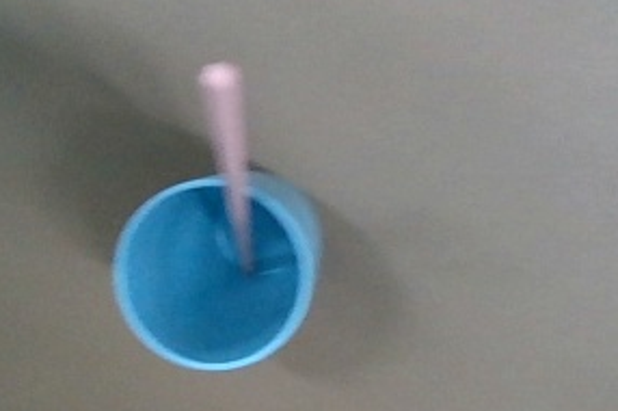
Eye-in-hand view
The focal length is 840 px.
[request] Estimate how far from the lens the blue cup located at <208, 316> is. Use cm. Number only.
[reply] 39
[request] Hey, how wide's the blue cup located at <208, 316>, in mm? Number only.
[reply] 81
